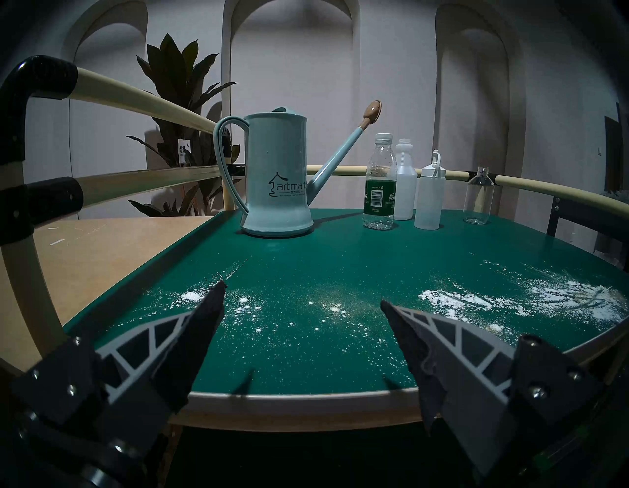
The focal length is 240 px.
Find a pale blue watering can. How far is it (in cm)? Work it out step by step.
Location: (276, 209)
Opposite edges: (296, 113), (305, 232)
Apparent size = sqrt((305 - 296)^2 + (232 - 113)^2) = 119 px
Physical size ≈ 20.0 cm
Depth = focal length * physical size / apparent size = 240 * 20.0 / 119 = 40.3 cm
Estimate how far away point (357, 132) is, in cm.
53.2
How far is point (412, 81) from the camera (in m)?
1.320
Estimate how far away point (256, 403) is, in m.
0.128
